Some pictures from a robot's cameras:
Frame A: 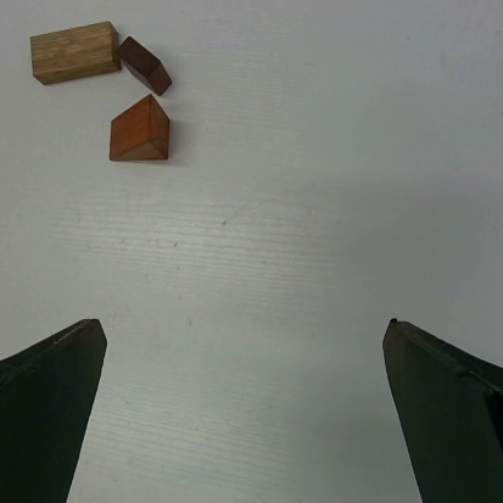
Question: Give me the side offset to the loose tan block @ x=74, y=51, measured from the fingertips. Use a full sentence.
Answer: The side offset from the fingertips to the loose tan block @ x=74, y=51 works out to 11.5cm left.

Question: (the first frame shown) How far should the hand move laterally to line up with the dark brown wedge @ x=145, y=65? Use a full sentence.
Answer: The lateral offset of the dark brown wedge @ x=145, y=65 from the gripper fingertips is 6.2cm left.

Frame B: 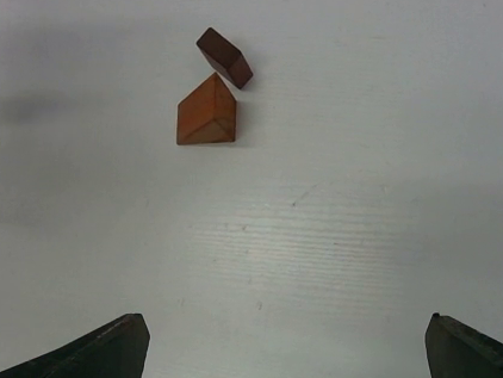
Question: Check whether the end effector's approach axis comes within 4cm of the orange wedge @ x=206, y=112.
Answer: no

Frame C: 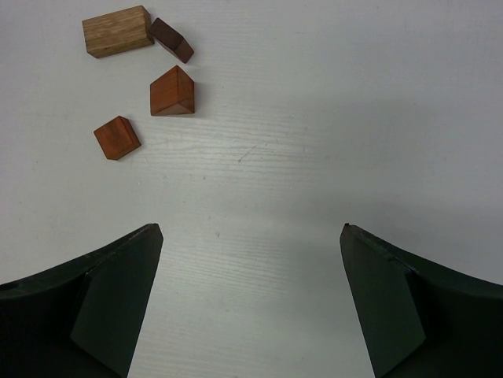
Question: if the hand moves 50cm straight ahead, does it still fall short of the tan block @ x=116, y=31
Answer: no

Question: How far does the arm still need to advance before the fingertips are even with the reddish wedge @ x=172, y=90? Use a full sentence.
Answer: The reddish wedge @ x=172, y=90 lies ahead of the gripper tips, along the gripper axis, by 13.7cm.

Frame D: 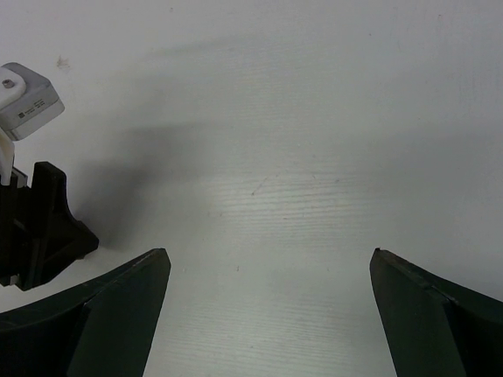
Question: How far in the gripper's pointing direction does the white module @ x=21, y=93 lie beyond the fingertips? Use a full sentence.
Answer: Looking down the gripper's axis, the fingertips are behind the white module @ x=21, y=93 by 10.8cm.

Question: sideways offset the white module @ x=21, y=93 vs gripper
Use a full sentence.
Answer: The lateral offset of the white module @ x=21, y=93 from the gripper fingertips is 15.2cm left.

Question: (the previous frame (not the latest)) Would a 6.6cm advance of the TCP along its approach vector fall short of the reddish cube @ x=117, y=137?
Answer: yes

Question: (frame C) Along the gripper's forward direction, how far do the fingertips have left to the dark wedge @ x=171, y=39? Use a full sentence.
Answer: Along the tool axis, the dark wedge @ x=171, y=39 sits beyond the tool tip by 17.0cm.

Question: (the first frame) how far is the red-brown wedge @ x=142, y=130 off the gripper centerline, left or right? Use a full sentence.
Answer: The horizontal offset in the image from the tool tip to the red-brown wedge @ x=142, y=130 is 6.2cm left.

